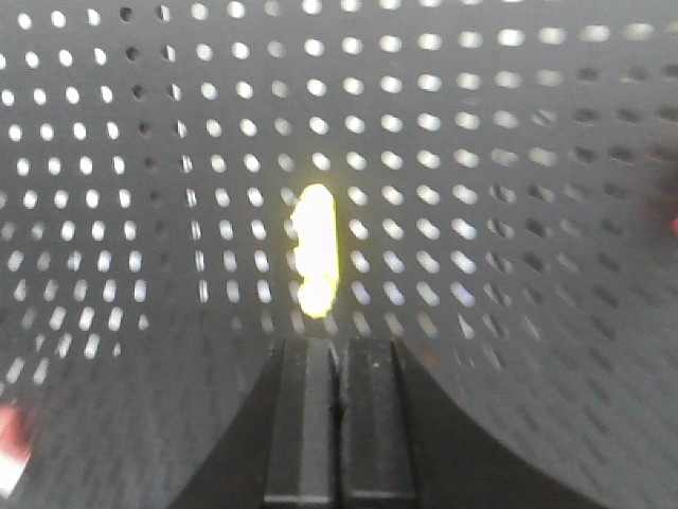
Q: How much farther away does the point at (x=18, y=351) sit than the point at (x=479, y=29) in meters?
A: ~0.07 m
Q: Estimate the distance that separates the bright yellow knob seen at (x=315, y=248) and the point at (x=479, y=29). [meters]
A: ~0.11 m
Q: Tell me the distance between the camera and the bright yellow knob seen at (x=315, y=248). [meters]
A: ~0.22 m
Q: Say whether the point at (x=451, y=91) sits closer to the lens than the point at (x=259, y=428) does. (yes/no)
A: no
